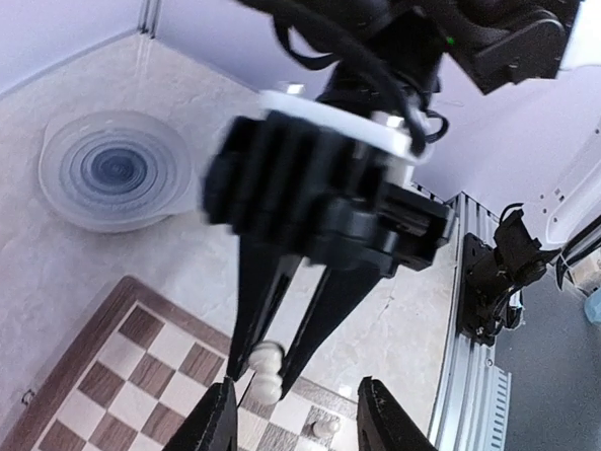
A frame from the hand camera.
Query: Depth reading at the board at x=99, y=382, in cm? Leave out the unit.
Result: 23.3
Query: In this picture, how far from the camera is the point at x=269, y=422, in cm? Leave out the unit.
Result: 26.7
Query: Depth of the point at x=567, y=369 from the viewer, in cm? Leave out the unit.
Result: 47.4
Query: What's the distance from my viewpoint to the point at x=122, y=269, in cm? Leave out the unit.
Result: 32.2
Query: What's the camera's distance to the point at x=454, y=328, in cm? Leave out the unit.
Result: 44.1
